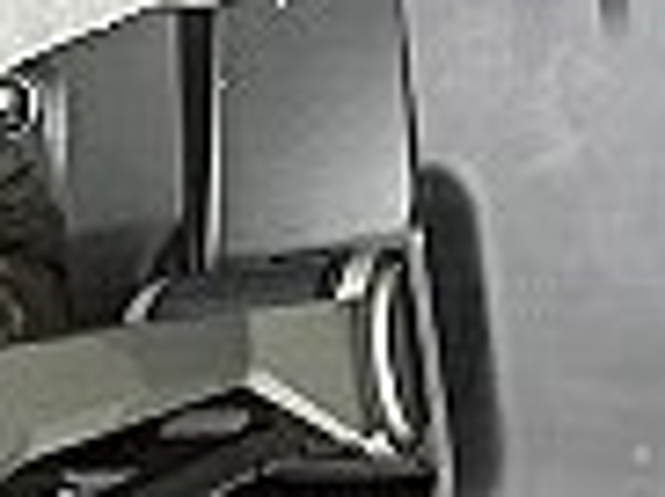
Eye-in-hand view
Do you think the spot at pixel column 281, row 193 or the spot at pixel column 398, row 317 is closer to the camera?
The spot at pixel column 398, row 317 sits closer.
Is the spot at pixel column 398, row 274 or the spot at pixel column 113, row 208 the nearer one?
The nearer one is the spot at pixel column 398, row 274.
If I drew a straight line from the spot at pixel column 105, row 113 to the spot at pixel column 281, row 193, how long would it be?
About 17.6 cm apart.
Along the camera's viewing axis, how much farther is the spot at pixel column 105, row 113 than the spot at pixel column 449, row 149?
The spot at pixel column 105, row 113 sits 15.4 cm further back.
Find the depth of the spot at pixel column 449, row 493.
I'd estimate 36.4 cm.
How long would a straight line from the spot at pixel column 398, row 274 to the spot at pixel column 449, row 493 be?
Around 12.6 cm.
